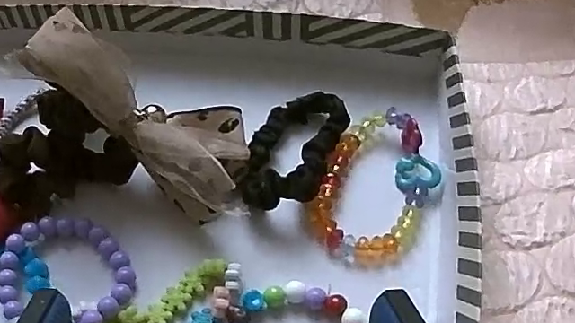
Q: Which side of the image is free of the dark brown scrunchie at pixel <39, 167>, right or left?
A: Right
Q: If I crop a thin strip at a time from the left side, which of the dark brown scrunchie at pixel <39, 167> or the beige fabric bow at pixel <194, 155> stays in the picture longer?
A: The beige fabric bow
